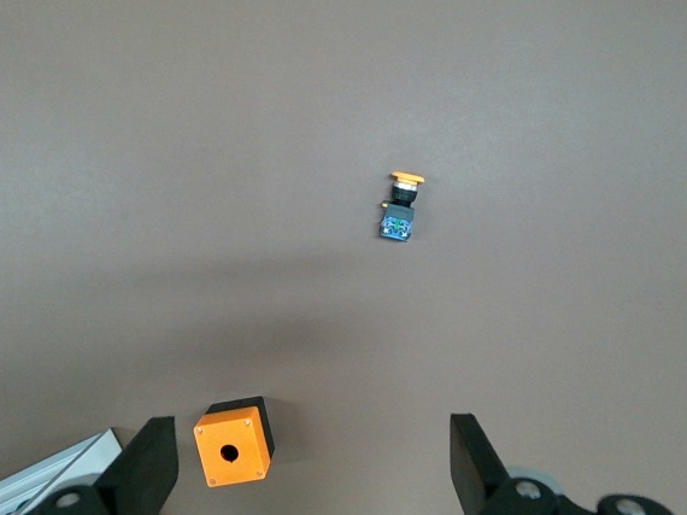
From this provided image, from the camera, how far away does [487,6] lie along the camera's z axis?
0.525m

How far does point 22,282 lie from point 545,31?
71.4 centimetres

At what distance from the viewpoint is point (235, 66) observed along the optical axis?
55.0cm

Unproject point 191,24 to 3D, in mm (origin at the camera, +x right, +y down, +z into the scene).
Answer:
(-180, -276, 546)

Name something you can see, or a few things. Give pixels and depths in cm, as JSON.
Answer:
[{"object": "orange box", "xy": [234, 442], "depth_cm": 55.1}, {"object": "orange-capped button", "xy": [400, 208], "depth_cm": 53.3}]

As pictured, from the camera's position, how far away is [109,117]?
0.567 metres

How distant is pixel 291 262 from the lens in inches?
22.81

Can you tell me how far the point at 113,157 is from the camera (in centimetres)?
57.3

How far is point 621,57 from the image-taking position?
52.5 centimetres

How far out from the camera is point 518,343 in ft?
1.895

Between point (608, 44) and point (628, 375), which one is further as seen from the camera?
point (628, 375)

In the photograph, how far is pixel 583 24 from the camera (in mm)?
522

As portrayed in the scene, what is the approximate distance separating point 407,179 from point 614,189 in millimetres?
247

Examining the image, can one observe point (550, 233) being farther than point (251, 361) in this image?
No

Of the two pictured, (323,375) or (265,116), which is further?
(323,375)

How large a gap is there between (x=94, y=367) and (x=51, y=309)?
94 mm

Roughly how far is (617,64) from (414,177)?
0.878 ft

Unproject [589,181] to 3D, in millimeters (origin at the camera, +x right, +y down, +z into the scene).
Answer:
(291, -90, 546)
